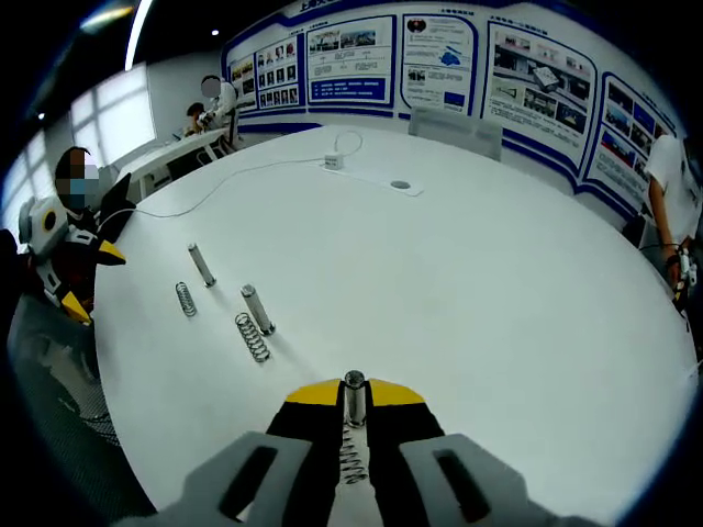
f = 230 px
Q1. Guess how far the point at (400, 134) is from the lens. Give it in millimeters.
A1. Maybe 882 mm.

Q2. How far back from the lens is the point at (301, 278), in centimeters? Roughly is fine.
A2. Around 25 cm.

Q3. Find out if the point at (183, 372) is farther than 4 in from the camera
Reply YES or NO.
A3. YES

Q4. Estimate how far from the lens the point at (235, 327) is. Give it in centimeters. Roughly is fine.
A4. The depth is 20 cm.

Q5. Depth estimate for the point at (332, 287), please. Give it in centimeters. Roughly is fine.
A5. Around 24 cm.

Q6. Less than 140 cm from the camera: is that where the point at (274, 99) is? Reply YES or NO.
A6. NO

